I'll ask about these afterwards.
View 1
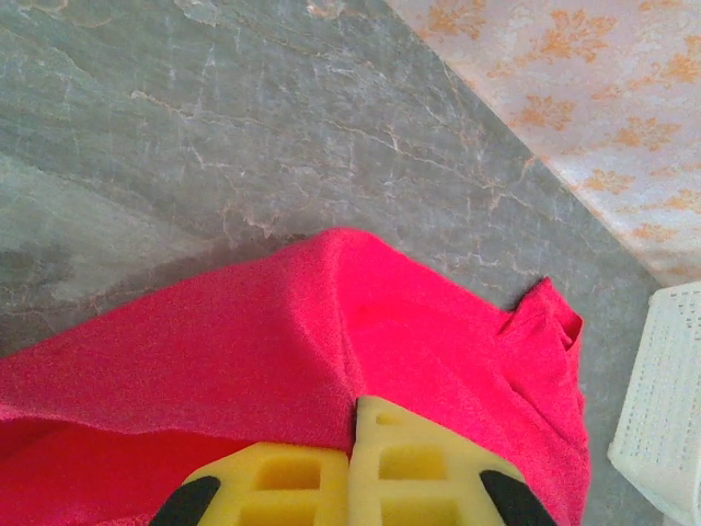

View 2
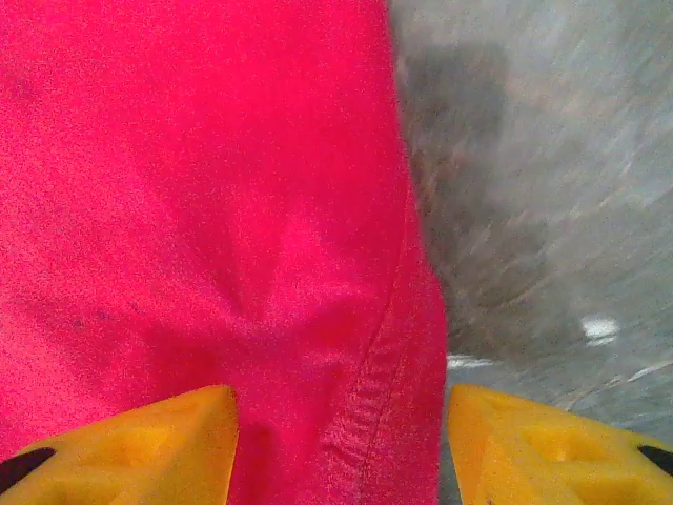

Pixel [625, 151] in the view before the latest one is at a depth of 43.6cm.
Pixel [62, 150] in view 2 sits 10.9cm from the camera.
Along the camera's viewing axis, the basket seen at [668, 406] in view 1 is 53.8cm out.
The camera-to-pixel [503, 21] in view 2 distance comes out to 8.0cm.
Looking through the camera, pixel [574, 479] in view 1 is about 46.9cm away.
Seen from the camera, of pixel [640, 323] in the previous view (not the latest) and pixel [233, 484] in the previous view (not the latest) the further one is pixel [640, 323] in the previous view (not the latest).
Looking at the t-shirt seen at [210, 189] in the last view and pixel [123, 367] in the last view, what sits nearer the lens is the t-shirt seen at [210, 189] in the last view.
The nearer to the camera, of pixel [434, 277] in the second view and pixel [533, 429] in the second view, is pixel [533, 429] in the second view.
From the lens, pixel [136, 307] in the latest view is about 11.8cm away.
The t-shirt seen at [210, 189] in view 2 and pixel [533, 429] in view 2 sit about 8.7cm from each other.
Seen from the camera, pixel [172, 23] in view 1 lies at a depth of 25.1cm.
